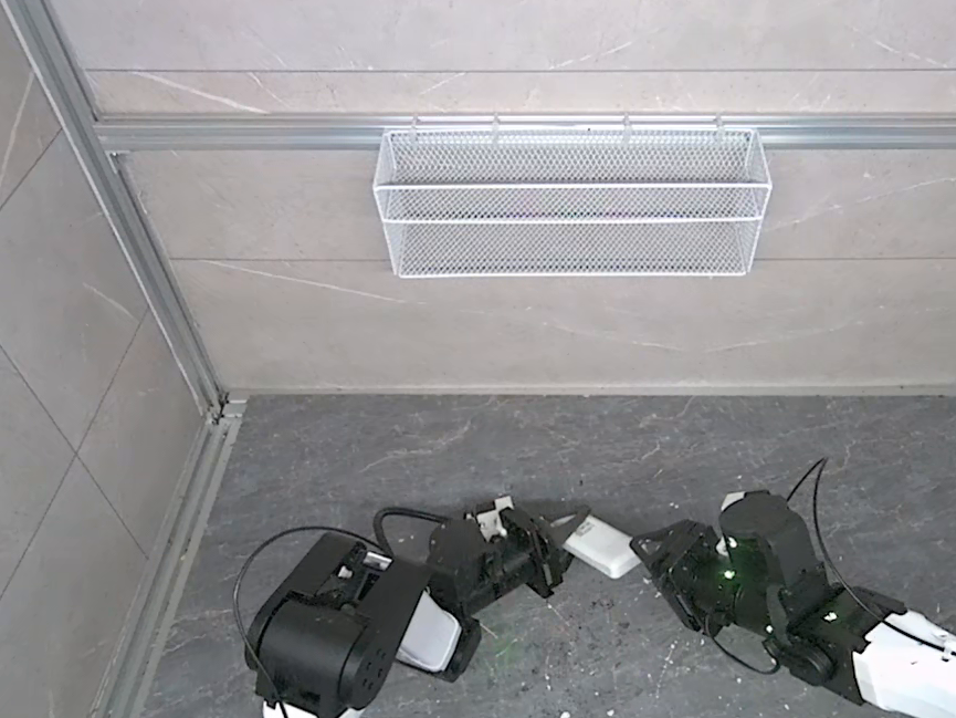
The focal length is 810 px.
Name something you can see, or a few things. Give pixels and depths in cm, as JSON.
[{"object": "white wire mesh basket", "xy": [535, 215], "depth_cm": 95.5}]
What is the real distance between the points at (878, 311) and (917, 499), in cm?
27.3
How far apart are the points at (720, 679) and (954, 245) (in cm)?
65.2
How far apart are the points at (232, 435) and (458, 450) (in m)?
0.343
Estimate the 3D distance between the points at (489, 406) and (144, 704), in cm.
59.7
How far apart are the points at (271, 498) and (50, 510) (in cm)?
27.9
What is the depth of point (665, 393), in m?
1.232
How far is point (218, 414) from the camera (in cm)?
124.9
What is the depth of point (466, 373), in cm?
124.5
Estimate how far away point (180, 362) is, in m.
1.180
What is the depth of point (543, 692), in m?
0.930
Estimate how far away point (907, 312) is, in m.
1.153
